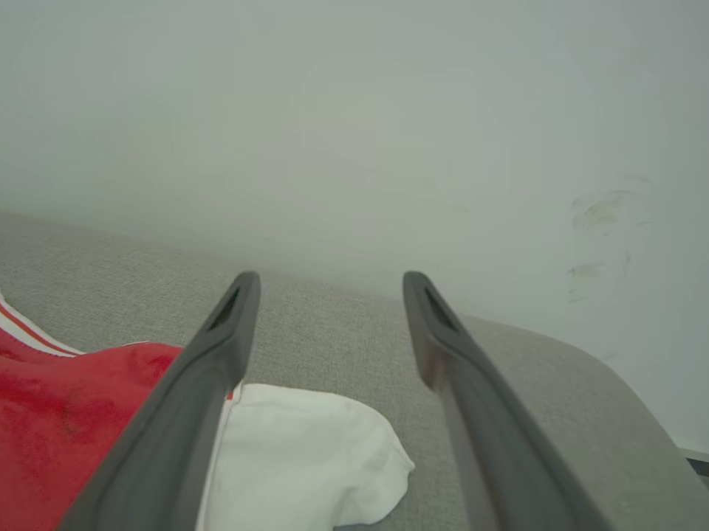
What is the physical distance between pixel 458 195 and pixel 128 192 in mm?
523

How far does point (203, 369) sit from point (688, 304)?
728 mm

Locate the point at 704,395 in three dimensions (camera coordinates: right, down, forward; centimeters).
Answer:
(60.5, 22.5, 63.5)

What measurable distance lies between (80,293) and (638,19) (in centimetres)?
65.3

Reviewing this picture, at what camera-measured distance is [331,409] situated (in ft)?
0.752

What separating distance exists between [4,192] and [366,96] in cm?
67.0

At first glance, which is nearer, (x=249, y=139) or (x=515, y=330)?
(x=515, y=330)

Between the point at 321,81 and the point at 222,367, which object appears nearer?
the point at 222,367

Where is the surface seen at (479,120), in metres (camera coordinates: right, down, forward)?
(0.163, -0.190, 0.476)

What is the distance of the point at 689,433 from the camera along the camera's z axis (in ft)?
2.215

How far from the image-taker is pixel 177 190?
1.819 ft

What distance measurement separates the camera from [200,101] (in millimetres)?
492

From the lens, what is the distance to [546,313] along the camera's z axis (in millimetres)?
591

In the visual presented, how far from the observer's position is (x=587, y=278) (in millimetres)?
558

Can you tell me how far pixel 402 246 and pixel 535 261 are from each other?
0.197m

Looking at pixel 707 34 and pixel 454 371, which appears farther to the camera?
pixel 707 34

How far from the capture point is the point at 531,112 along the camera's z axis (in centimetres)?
46.7

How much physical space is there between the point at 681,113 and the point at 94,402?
0.657m

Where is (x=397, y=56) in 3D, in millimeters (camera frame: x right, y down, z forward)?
(54, -265, 451)

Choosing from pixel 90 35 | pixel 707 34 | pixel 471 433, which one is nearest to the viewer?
pixel 471 433

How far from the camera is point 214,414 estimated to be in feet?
0.245

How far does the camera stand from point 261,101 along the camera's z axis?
487mm

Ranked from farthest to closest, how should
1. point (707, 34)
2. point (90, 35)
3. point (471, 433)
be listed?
1. point (90, 35)
2. point (707, 34)
3. point (471, 433)
